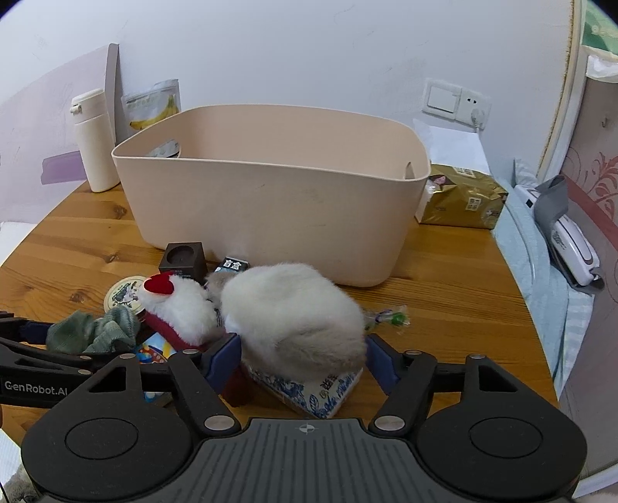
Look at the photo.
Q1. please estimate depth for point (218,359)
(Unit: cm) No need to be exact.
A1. 11 centimeters

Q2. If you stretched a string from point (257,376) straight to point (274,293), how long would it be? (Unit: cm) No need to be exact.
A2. 7 centimeters

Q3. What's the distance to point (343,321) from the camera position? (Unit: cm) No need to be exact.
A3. 14 centimeters

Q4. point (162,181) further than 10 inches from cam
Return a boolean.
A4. false

